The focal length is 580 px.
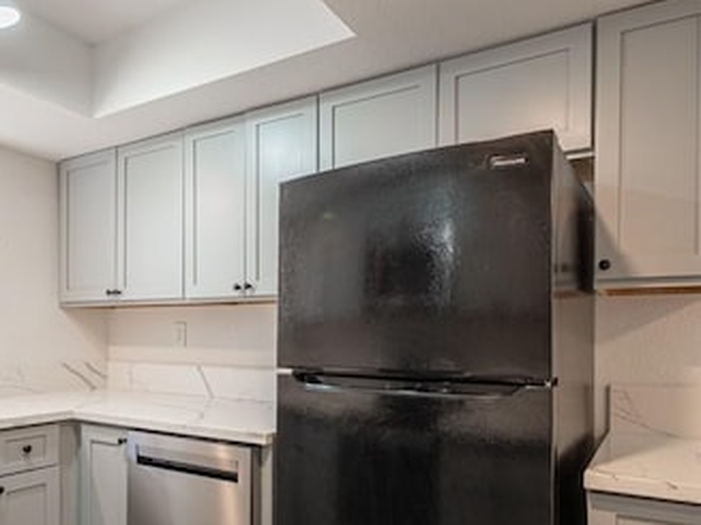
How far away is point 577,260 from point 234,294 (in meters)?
1.37

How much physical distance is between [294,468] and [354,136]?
1180mm

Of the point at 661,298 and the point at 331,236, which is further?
the point at 661,298

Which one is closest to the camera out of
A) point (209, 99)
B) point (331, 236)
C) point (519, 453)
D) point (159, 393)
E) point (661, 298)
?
point (519, 453)

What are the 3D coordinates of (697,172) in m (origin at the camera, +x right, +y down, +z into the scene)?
(0.92, -0.23, 1.63)

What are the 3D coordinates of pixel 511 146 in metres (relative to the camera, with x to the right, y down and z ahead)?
(0.35, -0.25, 1.35)

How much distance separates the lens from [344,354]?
59.5 inches

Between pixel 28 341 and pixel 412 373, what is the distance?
7.51 feet

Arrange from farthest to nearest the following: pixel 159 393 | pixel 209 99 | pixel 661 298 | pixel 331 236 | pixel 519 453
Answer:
pixel 159 393
pixel 209 99
pixel 661 298
pixel 331 236
pixel 519 453

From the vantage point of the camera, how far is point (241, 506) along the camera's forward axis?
1.81m

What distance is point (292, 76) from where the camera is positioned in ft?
6.98

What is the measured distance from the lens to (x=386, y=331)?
1440 mm

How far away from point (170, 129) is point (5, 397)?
1491 mm

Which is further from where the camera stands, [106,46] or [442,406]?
[106,46]

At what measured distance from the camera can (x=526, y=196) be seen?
1.32 m

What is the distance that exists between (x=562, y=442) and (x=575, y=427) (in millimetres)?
168

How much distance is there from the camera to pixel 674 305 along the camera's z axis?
190 cm

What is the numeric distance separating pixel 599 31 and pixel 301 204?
972 mm

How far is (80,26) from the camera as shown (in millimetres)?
2412

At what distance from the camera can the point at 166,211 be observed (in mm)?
2652

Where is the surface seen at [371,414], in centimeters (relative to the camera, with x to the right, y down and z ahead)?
(5, 39, 143)

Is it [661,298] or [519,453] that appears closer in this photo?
[519,453]

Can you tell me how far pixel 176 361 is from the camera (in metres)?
2.89
